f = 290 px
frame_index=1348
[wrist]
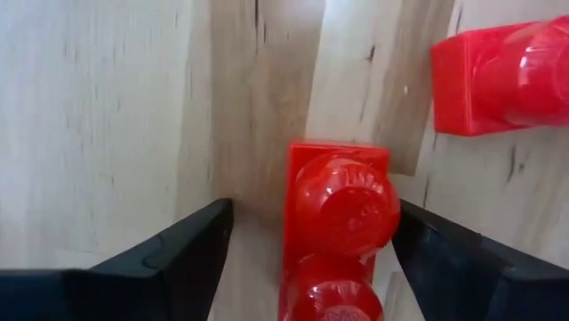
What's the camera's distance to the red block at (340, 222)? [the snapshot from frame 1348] The depth is 72 millimeters.
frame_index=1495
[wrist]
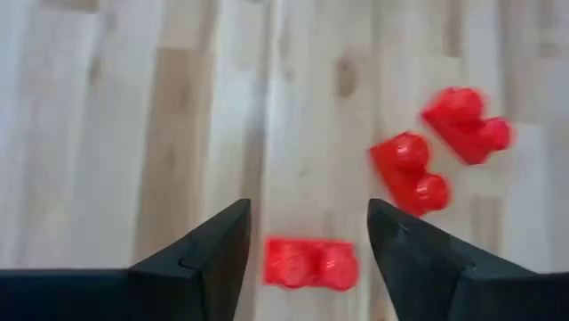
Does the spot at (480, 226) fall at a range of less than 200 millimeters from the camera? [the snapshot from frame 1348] Yes
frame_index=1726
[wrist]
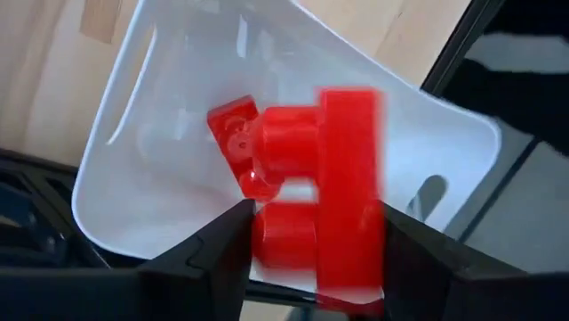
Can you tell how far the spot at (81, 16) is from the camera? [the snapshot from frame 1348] It's roughly 89 millimeters from the lens.
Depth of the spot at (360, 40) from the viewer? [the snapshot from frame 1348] It's about 94 millimeters away.
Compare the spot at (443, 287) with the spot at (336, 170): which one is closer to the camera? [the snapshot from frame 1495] The spot at (443, 287).
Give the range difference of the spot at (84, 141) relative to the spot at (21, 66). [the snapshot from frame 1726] The spot at (84, 141) is farther by 25 millimeters.
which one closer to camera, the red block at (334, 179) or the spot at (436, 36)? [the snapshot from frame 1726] The red block at (334, 179) is nearer the lens.
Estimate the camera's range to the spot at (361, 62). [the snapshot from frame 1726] Depth: 208 millimeters.
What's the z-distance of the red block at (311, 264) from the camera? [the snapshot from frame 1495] Its depth is about 193 millimeters.
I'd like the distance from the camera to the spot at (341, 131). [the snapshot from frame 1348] It's roughly 99 millimeters from the lens.
